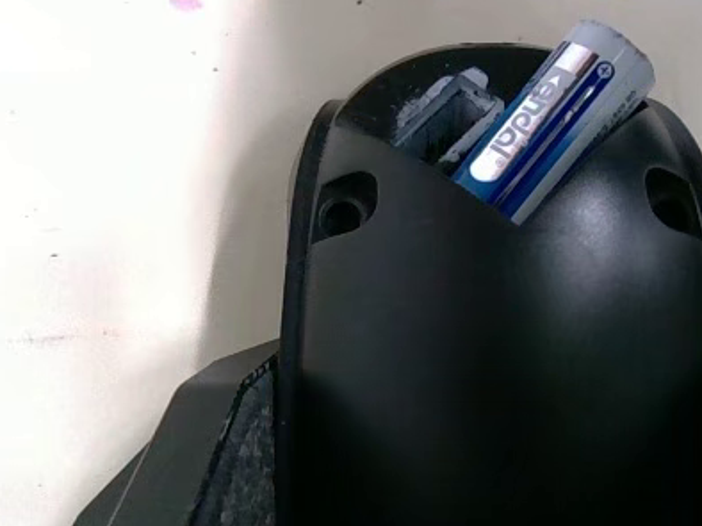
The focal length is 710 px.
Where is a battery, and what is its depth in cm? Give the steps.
Position in the image: (597, 77)
Endpoints: (487, 202), (626, 42)
Size in pixels = √((626 − 487)² + (202 − 42)²) = 212 px
Actual size ≈ 2.7 cm
Distance = focal length × actual size / size in pixels = 710 × 2.7 / 212 = 9.0 cm
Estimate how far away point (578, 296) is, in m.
0.08
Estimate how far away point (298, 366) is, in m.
0.08
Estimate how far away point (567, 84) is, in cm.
8.7
